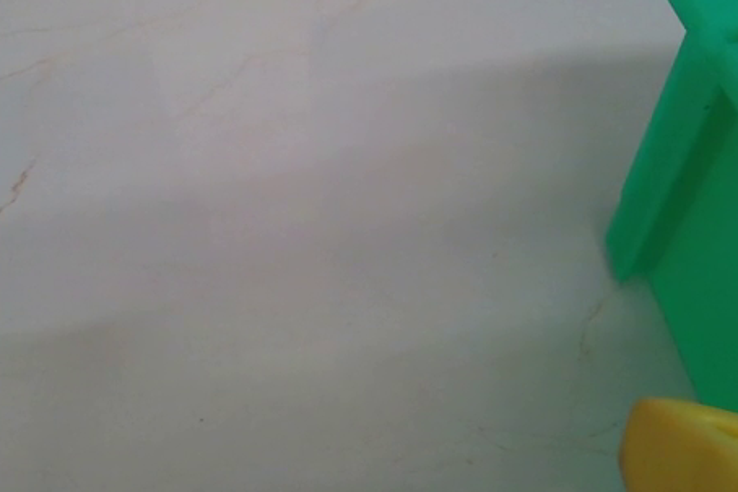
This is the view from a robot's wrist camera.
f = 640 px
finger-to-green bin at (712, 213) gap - 0.104 m
